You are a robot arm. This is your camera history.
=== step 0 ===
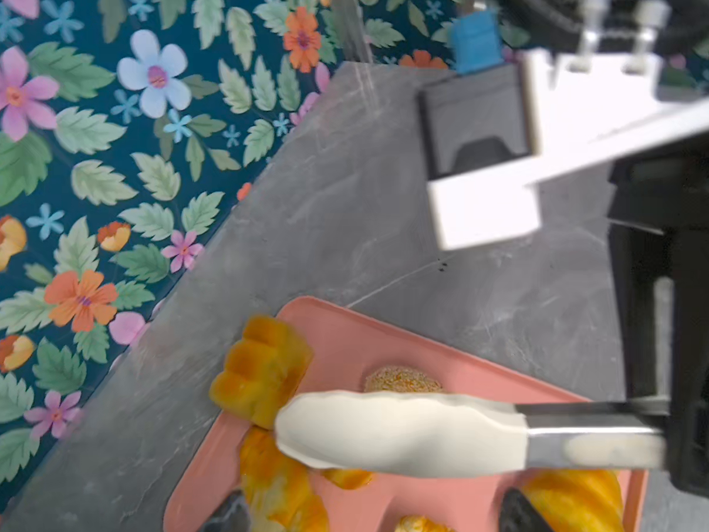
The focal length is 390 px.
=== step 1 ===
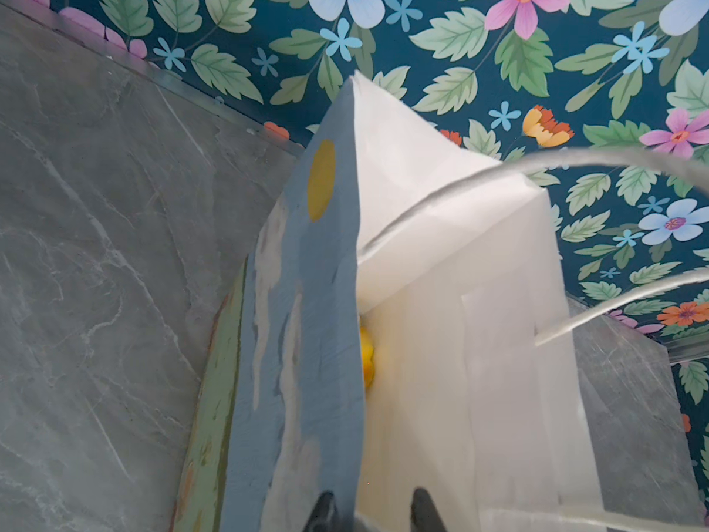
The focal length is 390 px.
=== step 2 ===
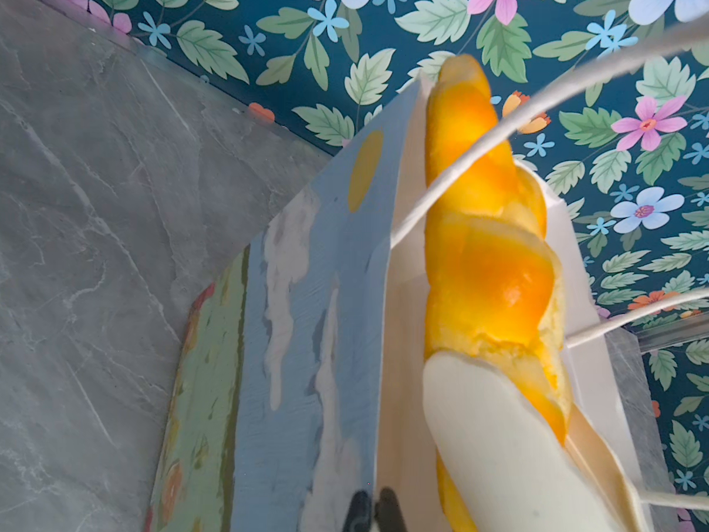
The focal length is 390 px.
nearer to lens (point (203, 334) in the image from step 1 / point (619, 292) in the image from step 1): point (203, 334) in the image from step 1
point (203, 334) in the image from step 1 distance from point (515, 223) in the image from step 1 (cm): 27
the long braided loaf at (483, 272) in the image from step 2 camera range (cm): 10
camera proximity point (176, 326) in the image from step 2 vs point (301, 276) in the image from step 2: point (301, 276) in the image from step 2
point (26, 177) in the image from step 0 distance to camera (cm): 43
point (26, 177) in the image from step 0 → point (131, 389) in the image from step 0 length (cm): 25
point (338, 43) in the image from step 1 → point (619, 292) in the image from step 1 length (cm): 59
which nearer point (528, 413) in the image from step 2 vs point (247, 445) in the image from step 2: point (528, 413) in the image from step 2
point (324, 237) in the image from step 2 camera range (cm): 15
